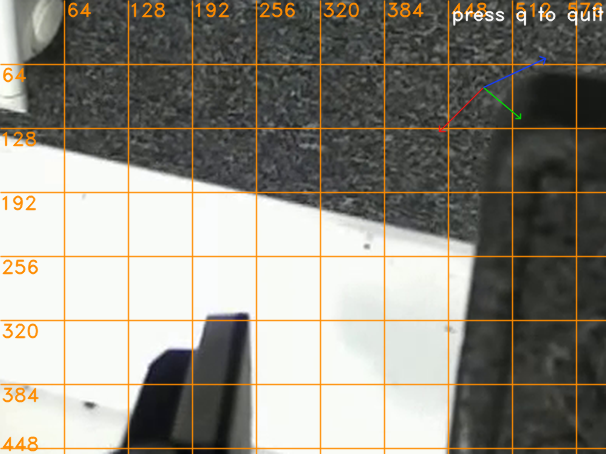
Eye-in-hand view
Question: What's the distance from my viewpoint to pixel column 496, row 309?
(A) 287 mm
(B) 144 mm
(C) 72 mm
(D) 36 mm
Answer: B

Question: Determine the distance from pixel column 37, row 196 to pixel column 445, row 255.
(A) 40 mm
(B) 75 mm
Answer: B

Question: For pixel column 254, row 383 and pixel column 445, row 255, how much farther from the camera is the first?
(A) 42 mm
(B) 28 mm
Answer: B

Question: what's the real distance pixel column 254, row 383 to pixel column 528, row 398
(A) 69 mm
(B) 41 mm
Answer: A

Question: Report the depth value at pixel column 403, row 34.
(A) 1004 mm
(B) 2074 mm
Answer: A

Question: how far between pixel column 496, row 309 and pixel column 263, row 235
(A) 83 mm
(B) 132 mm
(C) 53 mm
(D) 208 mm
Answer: C

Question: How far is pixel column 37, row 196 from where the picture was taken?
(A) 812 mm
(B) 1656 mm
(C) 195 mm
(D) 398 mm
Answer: C

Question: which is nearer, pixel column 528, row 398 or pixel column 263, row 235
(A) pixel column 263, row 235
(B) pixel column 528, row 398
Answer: B

